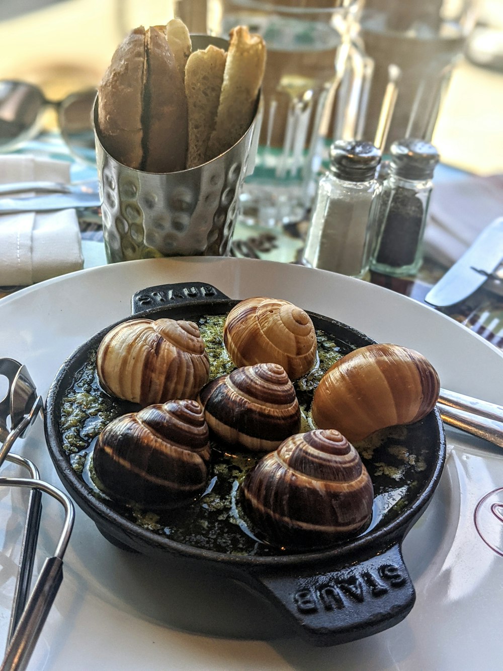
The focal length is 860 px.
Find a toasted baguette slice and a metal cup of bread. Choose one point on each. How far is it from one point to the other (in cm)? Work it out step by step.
Toasted baguette slice: pixel (163, 109), depth ≈ 42.9 cm
Metal cup of bread: pixel (177, 98), depth ≈ 43.1 cm
Gap across the image ≈ 0.9 cm
Depth gap = 43.1 − 42.9 = 0.2 cm
Total distance = √(gap across the image² + depth gap²) = √(0.9² + 0.2²) = 0.9 cm
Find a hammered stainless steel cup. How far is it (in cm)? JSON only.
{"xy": [174, 198], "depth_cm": 44.7}
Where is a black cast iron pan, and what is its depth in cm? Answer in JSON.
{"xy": [286, 580], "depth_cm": 31.8}
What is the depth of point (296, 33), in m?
0.577
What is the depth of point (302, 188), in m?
0.607
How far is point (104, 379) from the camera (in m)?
0.376
